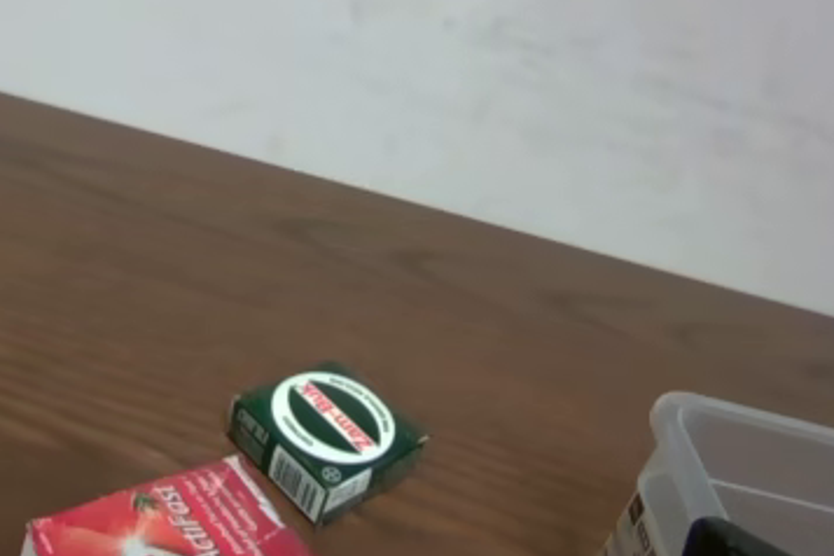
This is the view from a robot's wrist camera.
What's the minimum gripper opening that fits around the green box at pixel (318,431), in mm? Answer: 65mm.
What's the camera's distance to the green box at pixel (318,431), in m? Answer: 0.325m.
